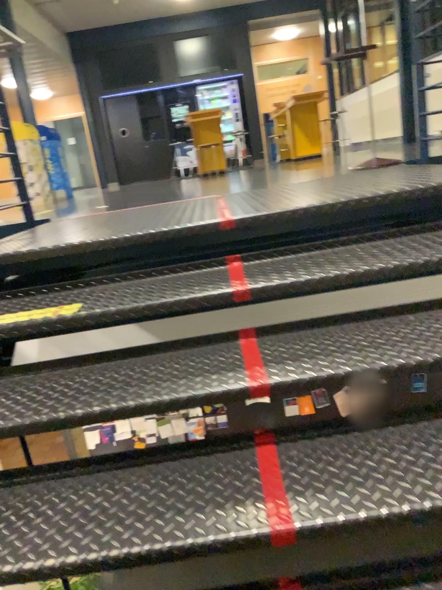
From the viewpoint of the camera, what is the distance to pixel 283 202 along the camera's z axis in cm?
198

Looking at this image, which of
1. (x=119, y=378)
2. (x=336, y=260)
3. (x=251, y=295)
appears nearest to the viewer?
(x=119, y=378)

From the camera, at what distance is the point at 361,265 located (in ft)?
4.96

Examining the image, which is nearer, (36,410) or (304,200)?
(36,410)

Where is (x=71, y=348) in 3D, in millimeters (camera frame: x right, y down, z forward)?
(-721, 288, 2389)

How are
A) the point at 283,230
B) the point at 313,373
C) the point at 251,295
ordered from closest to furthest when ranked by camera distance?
the point at 313,373, the point at 251,295, the point at 283,230

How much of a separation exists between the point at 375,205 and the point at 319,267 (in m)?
0.41

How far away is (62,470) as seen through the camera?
127cm

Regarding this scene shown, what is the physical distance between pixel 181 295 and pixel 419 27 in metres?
2.20

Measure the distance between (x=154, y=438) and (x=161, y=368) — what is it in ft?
0.68

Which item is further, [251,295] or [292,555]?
[251,295]

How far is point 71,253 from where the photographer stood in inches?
69.8

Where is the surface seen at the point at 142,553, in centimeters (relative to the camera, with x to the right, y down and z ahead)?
(-15, 53, 98)

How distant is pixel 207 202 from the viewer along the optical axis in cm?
243

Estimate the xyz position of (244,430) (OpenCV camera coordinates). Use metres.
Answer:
(0.06, 0.37, 1.27)

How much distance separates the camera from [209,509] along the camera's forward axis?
1048 millimetres

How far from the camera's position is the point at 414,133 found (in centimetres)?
282

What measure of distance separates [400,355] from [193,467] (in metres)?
0.60

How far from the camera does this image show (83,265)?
1878mm

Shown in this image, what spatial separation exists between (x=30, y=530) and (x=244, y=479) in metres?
0.48

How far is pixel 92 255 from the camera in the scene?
1.80 metres

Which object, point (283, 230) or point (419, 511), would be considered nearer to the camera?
point (419, 511)

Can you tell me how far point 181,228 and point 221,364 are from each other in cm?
56
